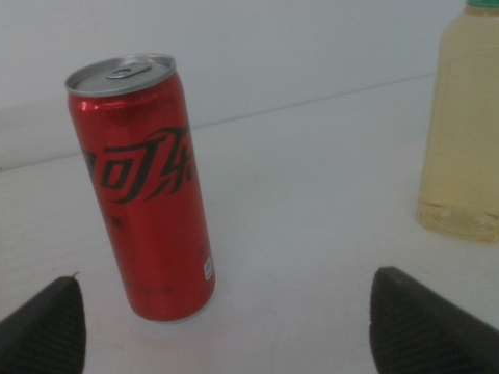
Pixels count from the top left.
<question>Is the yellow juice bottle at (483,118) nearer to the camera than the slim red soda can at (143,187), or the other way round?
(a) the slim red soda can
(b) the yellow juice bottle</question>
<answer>a</answer>
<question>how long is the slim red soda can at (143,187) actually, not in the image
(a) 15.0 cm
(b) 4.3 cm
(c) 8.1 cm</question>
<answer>a</answer>
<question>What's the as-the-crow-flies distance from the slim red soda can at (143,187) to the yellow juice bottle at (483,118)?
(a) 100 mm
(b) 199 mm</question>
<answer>b</answer>
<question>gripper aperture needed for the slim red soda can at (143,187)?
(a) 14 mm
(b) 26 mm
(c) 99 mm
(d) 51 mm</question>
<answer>d</answer>
